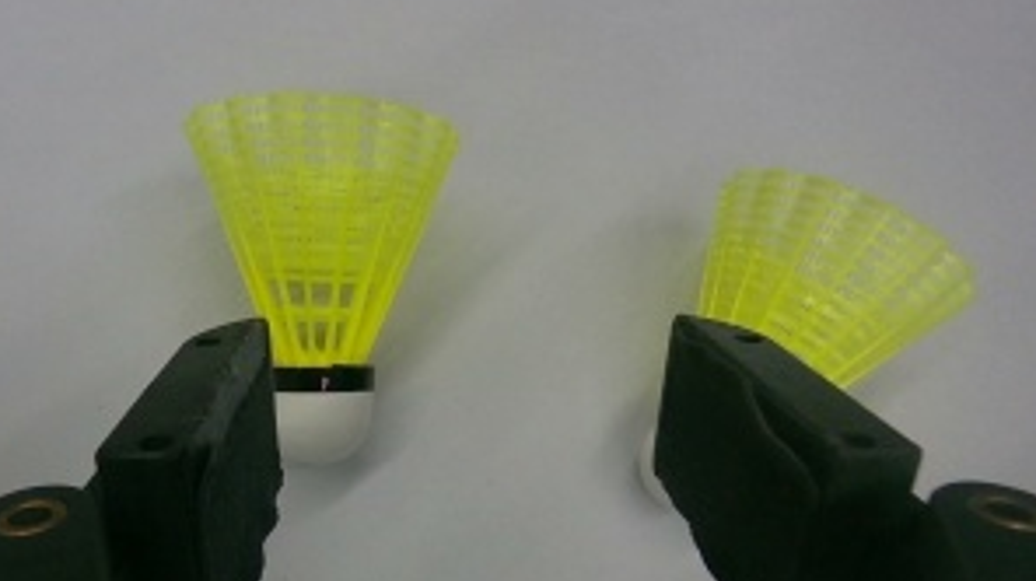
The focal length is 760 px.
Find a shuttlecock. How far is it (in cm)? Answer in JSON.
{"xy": [834, 274], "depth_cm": 17.1}
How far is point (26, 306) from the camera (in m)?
0.199
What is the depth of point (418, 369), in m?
0.207
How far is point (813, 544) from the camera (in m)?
0.076
